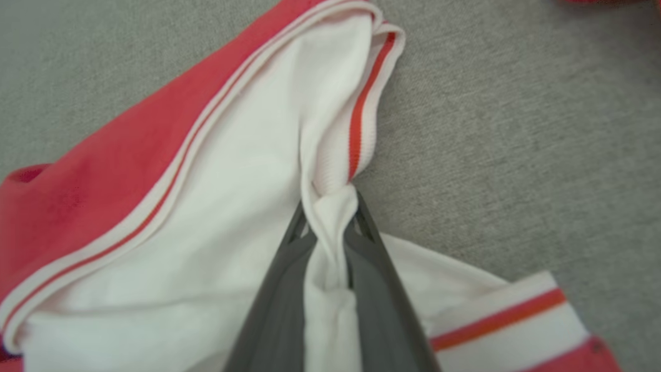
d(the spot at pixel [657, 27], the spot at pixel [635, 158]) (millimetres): 46
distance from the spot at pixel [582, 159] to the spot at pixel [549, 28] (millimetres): 47
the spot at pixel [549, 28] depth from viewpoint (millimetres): 105
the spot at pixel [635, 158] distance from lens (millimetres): 93
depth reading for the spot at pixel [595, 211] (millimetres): 94
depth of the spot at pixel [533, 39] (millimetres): 106
